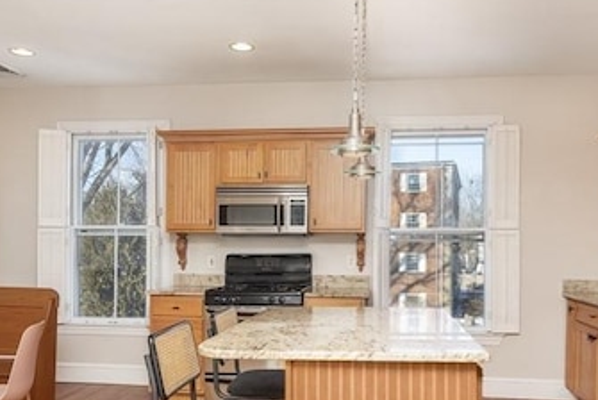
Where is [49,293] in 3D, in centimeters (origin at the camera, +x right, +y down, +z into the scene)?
(-156, 58, 384)

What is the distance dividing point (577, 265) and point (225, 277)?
2766 mm

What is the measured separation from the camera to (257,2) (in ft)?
11.8

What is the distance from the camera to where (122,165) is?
5.50 meters

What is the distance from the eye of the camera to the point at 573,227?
5.18 metres

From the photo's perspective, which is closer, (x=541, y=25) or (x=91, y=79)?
(x=541, y=25)

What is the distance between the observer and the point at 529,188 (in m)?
5.22

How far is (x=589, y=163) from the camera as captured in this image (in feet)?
17.1

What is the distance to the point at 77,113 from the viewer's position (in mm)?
5474

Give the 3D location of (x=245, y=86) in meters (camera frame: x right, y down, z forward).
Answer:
(-0.46, -0.95, 5.42)

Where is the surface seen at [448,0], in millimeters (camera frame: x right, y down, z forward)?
(805, -1078, 3645)

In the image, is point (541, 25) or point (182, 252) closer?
point (541, 25)

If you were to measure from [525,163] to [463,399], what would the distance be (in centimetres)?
361

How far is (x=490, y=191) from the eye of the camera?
5.21 meters

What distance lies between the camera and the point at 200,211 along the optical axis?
502 cm

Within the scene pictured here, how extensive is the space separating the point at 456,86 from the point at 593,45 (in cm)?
107

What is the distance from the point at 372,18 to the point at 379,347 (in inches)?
96.2

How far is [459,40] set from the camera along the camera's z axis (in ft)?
14.2

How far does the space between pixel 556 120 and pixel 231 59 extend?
2583mm

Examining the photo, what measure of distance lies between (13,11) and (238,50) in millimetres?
1492
